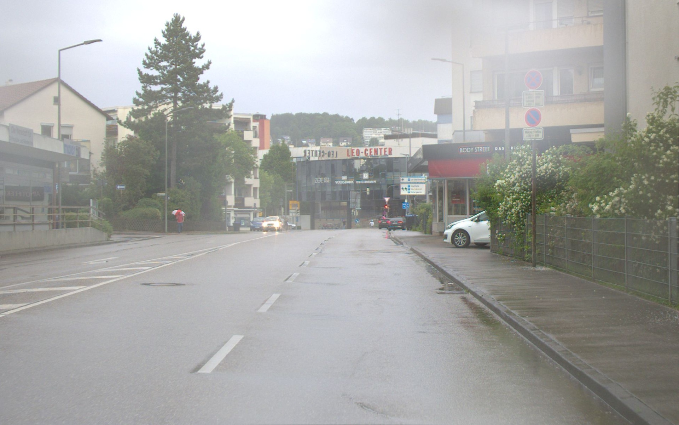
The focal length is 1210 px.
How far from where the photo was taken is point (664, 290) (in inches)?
687

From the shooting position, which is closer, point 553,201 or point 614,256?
point 614,256

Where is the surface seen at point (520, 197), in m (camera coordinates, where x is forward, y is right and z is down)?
(29.10, 4.40, -0.25)

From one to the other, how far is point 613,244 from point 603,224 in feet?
2.78

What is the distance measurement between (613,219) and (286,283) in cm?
579

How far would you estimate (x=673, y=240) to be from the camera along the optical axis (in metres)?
16.9

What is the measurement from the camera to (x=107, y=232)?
177 ft

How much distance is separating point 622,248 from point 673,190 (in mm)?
1915

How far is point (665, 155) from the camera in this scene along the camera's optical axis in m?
16.5

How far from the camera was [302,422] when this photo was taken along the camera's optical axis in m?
8.13

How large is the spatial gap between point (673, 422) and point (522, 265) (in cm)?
1835

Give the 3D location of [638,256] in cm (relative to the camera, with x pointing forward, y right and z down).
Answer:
(1763, 439, 70)

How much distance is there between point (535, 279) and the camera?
2118 centimetres

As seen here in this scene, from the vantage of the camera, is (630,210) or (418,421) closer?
(418,421)

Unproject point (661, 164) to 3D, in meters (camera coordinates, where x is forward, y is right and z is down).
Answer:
(16.63, 4.45, -0.60)

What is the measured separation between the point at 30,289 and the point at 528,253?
13829mm

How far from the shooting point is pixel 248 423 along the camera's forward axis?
26.4ft

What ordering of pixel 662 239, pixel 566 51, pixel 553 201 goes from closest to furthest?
pixel 662 239 < pixel 553 201 < pixel 566 51

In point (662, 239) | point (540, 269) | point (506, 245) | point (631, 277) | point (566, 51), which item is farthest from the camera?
point (566, 51)

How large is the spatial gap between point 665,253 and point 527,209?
11862 mm

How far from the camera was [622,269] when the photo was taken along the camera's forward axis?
18746 millimetres

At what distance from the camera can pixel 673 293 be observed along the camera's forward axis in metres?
15.6

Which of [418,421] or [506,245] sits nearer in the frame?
[418,421]
